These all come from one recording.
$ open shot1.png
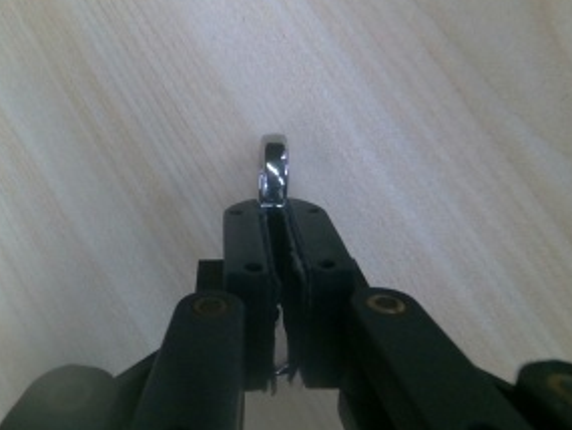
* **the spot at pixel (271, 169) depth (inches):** 4.7
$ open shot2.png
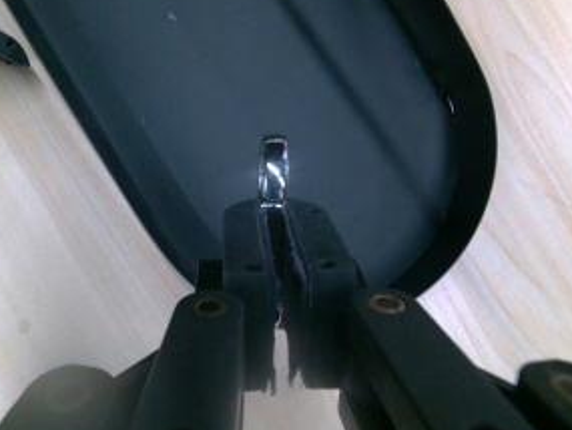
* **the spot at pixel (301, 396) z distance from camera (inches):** 8.5
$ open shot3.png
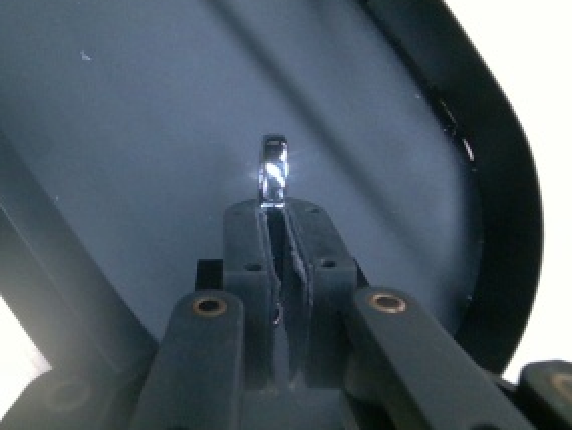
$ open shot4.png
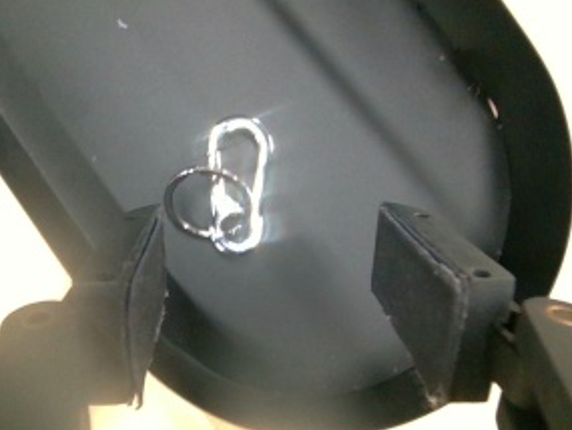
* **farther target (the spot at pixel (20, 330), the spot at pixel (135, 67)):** spot at pixel (135, 67)
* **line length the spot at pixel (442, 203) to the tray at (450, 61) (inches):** 2.1
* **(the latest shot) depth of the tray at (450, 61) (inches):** 6.6
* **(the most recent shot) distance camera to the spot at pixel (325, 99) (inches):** 6.4
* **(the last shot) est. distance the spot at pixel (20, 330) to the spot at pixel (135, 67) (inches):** 4.6
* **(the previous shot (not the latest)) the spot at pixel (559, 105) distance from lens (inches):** 6.9
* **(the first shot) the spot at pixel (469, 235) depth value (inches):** 5.1
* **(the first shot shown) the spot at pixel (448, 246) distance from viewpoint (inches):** 5.1
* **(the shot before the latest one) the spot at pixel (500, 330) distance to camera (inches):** 5.6
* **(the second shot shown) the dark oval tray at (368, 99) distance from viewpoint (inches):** 8.4
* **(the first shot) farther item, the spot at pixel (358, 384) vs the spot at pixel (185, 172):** spot at pixel (185, 172)
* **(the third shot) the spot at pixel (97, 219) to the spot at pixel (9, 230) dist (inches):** 1.2
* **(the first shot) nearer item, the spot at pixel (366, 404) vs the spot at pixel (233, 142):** spot at pixel (366, 404)
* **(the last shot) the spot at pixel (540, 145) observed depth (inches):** 6.0
